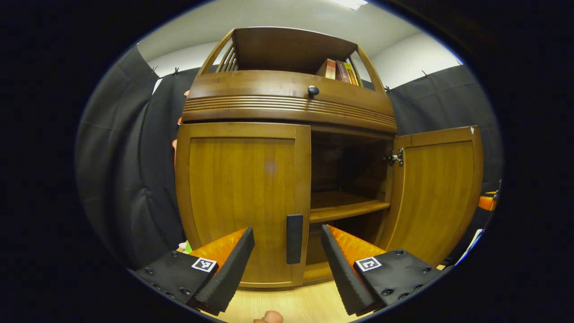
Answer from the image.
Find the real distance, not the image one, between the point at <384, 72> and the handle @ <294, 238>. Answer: roughly 180.9 centimetres
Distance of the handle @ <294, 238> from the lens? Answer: roughly 24.7 centimetres
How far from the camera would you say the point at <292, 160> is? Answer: roughly 26.4 centimetres
